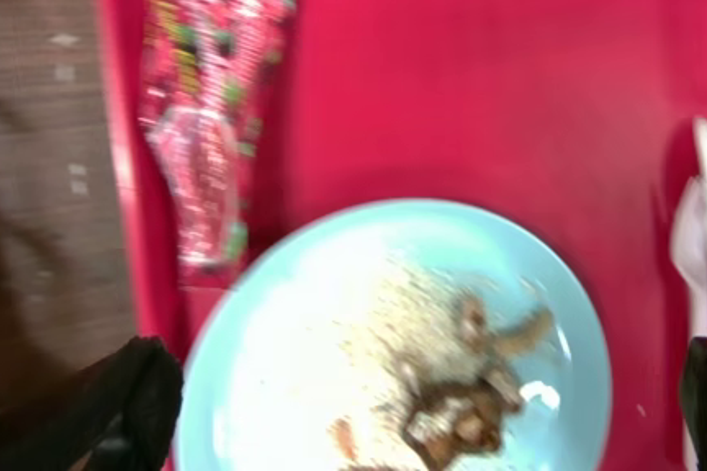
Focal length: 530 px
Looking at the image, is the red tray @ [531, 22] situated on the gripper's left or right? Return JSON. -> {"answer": "right"}
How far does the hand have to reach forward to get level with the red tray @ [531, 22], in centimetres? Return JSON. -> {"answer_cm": 18.6}
